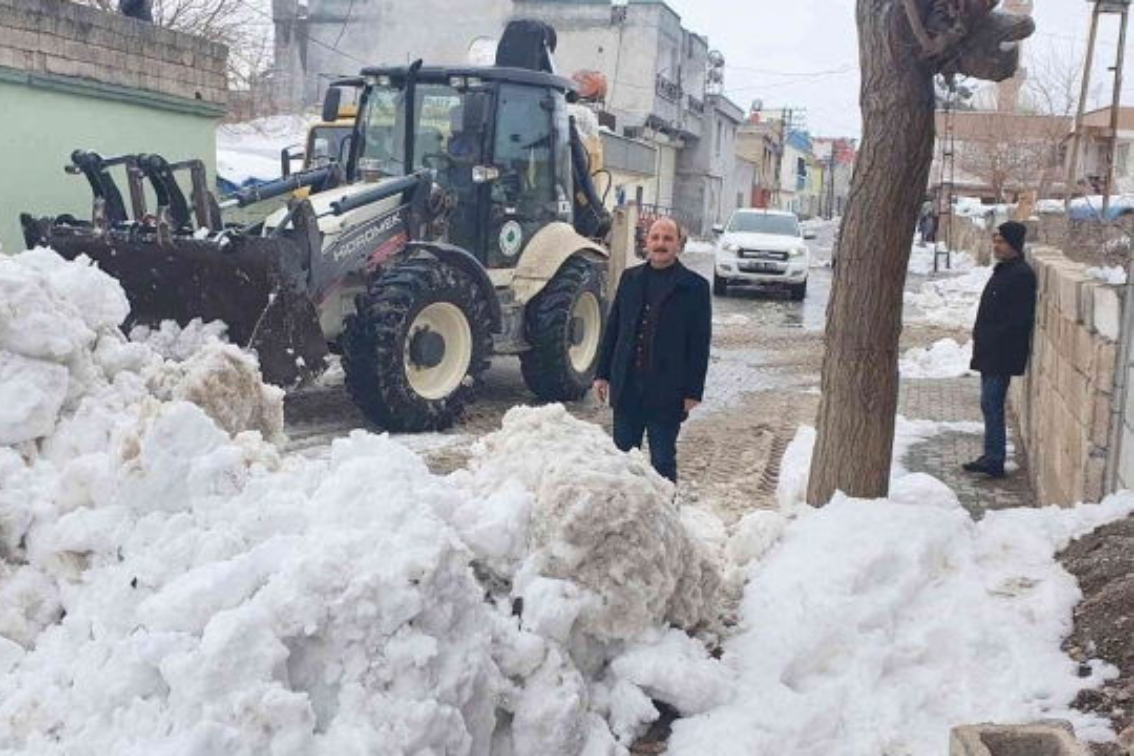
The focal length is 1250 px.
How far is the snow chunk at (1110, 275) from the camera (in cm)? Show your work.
Endpoints: (1087, 273), (1127, 273)
Physical size ≈ 19.1 cm
Size in the image = 1127 − 1087 = 40 px
Distance from the camera = focal length × physical size / size in the image = 1250 × 19.1 / 40 = 596.9 cm
